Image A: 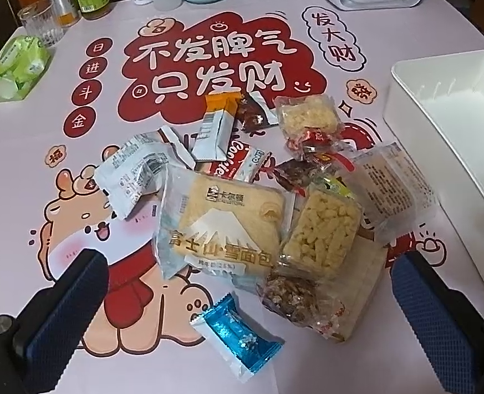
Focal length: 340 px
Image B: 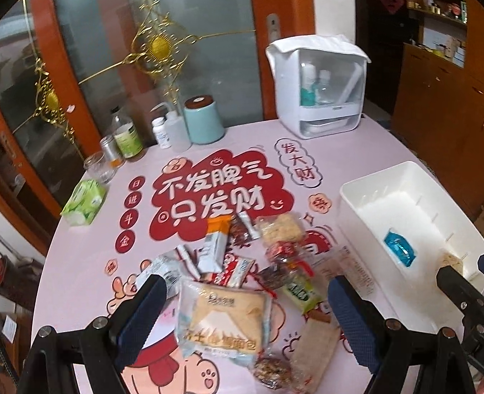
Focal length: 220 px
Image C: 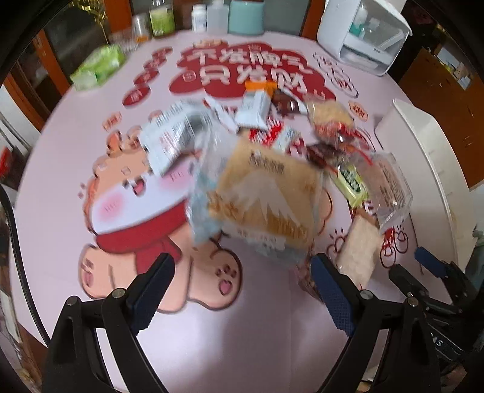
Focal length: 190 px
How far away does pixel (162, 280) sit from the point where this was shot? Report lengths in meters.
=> Roughly 0.091 m
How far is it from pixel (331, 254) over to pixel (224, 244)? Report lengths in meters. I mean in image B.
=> Roughly 0.185 m
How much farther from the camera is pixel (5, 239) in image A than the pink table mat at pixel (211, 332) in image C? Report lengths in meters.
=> 0.214 m
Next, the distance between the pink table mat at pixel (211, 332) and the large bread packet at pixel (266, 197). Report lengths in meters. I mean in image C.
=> Roughly 0.150 m
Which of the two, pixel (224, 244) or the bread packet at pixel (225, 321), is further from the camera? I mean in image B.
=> Pixel (224, 244)
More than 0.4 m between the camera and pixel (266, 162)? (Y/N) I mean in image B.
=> Y
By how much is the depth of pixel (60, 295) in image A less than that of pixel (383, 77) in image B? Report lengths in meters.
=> 2.083 m
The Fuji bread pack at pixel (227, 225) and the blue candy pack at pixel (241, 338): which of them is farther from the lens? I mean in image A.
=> The Fuji bread pack
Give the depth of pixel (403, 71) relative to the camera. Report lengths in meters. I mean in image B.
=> Roughly 1.417 m
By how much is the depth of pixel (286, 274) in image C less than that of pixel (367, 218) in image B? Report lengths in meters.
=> 0.218 m
